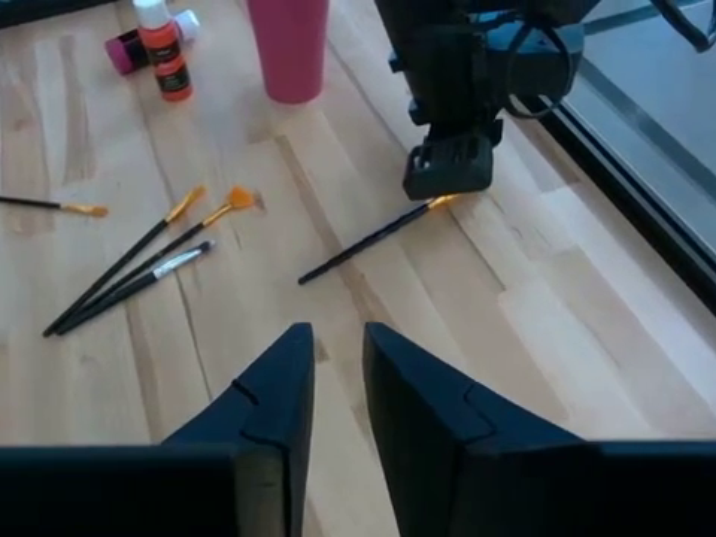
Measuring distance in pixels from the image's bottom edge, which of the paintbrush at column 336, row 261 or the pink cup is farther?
the pink cup
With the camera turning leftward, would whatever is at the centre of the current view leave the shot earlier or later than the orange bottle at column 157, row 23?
earlier
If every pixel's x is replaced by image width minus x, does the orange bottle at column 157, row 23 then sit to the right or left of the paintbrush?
right
